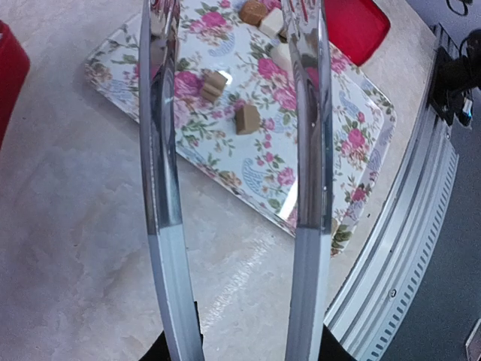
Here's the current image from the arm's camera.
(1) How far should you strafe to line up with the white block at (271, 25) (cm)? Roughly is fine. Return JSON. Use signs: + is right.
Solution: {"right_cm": 3}
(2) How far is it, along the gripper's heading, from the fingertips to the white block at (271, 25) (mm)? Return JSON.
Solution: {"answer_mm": 229}
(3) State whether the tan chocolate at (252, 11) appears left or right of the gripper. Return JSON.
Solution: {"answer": "right"}
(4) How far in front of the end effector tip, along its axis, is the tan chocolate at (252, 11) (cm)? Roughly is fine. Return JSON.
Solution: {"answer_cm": 23}
